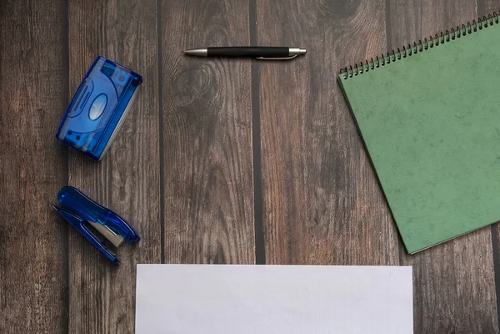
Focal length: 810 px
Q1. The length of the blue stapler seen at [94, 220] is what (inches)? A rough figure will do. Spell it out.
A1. Four inches

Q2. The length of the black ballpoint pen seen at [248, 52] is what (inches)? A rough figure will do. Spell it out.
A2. Five inches

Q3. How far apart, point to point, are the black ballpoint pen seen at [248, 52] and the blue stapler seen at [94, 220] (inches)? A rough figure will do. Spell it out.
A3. Ten inches

